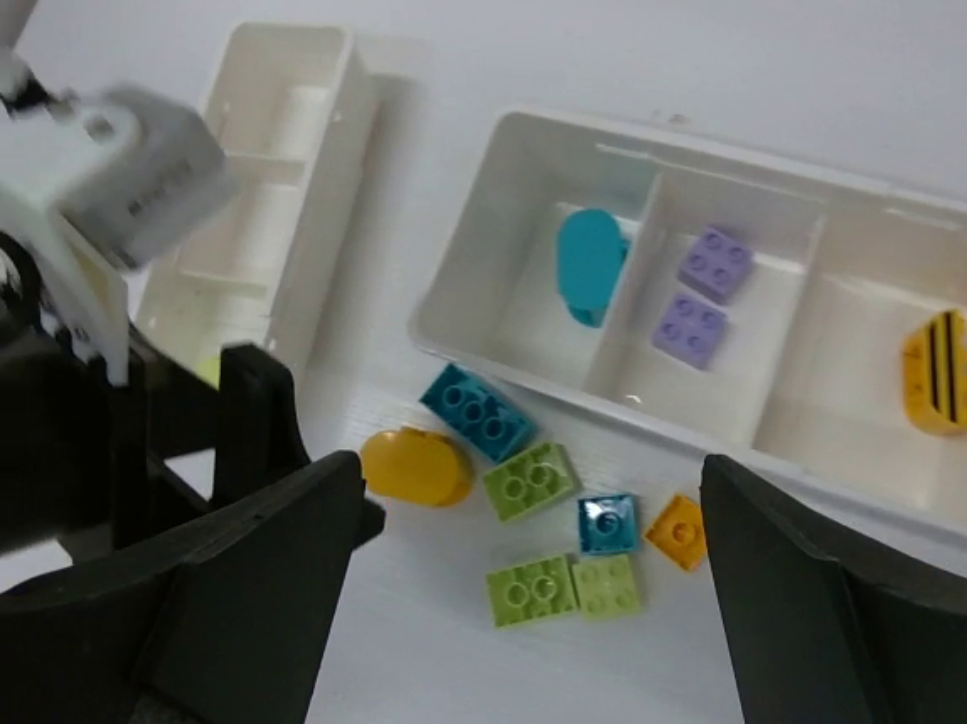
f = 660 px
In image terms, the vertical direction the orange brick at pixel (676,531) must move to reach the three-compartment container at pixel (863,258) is up.
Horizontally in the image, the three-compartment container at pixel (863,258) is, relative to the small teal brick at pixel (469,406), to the right.
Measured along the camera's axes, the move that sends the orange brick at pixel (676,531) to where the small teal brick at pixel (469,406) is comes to 11.7 cm left, 6.7 cm up and 3.4 cm forward.
